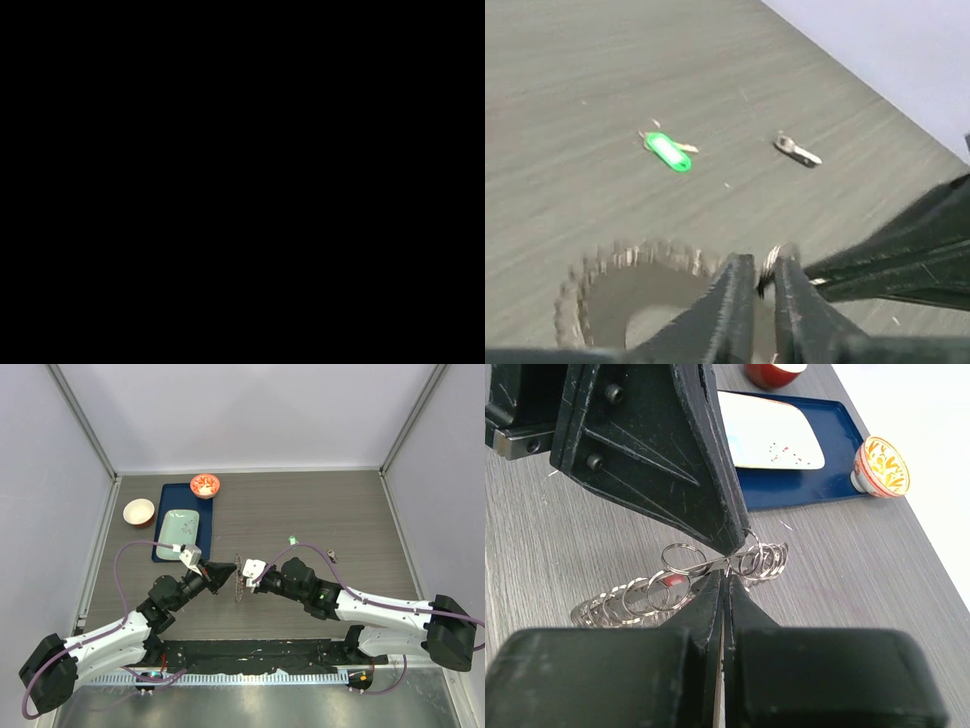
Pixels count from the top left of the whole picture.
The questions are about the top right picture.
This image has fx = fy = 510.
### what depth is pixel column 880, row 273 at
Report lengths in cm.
roughly 15.2 cm

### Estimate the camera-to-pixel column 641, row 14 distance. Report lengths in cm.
roughly 63.0 cm

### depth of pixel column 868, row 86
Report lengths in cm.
roughly 73.6 cm

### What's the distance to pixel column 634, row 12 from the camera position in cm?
roughly 62.8 cm

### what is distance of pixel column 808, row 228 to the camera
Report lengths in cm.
roughly 46.5 cm

